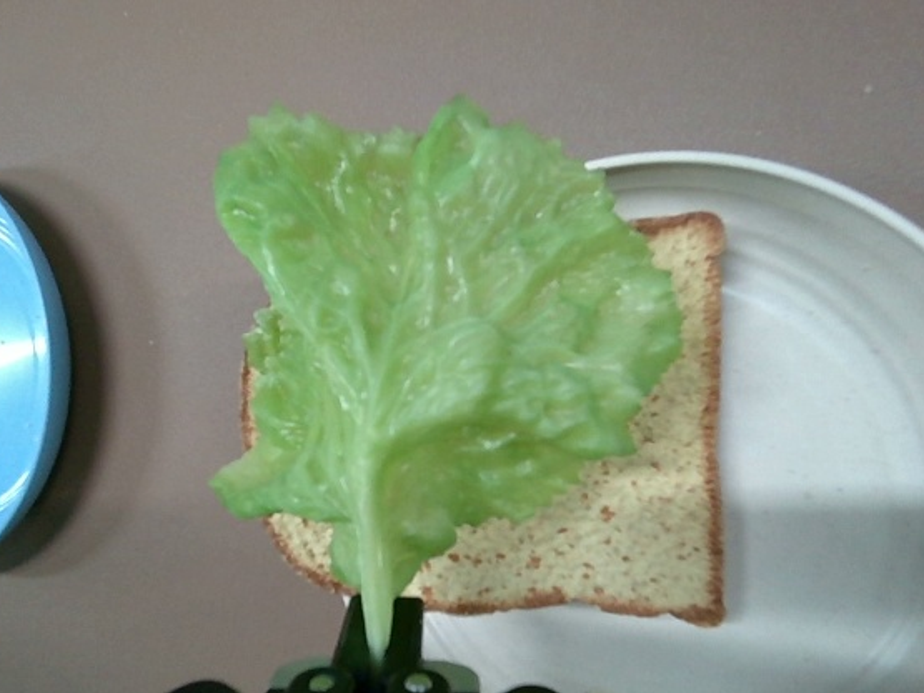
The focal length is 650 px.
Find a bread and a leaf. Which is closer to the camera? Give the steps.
Bread: at (645, 517), depth ≈ 18.2 cm
Leaf: at (428, 334), depth ≈ 13.8 cm
Depths: 13.8 < 18.2
Answer: leaf
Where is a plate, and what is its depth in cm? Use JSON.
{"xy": [844, 417], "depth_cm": 18.1}
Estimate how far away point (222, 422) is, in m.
0.268
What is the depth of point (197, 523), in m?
0.273
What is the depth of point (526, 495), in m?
0.149
